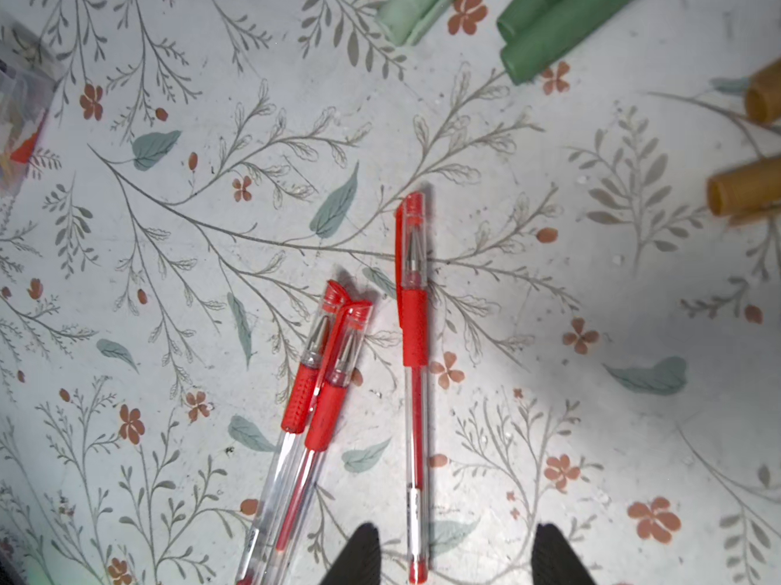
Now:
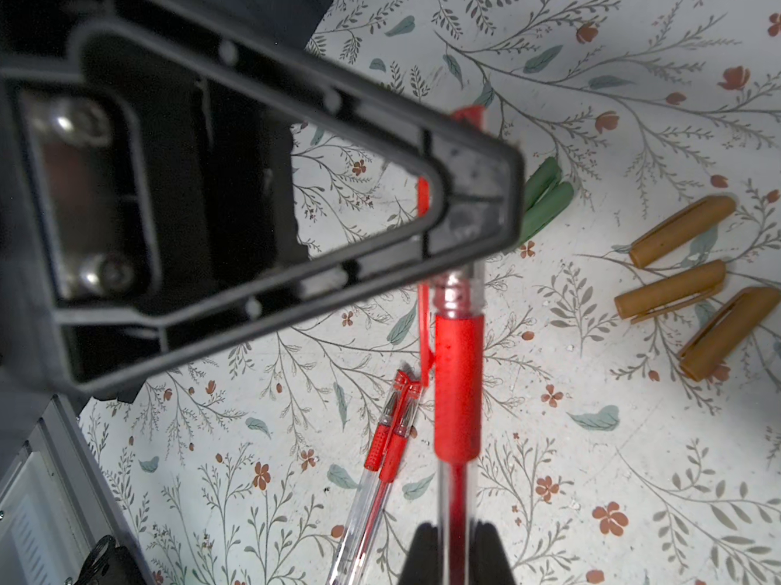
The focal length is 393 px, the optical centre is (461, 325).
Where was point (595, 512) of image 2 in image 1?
[632, 509]
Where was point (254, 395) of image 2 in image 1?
[105, 305]
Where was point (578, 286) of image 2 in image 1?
[642, 152]
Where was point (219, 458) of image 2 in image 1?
[64, 395]
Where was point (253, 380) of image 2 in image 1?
[99, 282]
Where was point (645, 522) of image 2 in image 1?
[707, 527]
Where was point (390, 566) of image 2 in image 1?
[327, 557]
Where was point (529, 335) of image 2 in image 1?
[549, 235]
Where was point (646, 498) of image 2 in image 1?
[713, 495]
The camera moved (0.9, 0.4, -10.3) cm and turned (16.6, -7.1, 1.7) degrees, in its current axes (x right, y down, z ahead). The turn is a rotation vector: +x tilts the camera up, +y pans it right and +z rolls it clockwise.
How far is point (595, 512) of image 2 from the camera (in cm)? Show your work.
Match in image 1: (632, 509)
Lens distortion: small, but non-square pixels can throw off triangulation
Depth ≈ 21.7 cm
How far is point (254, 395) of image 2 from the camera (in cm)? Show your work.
Match in image 1: (105, 305)
Lens distortion: small
Corrected for the turn = (105, 305) rotated by (-16.6, 7.1, -1.7) degrees = (178, 427)
Parallax in x = 178 − 254 = -76 px
Pixels from centre = 178 − 461 = -283 px
Depth = (focal length × move right − pixels from centre × move ahead) / parallax = (393 × 0.9 − (-283) × (-10.3)) / (-76) = (353.7 − 2914.9) / (-76) = -2561.2 / (-76) = 33.7 cm
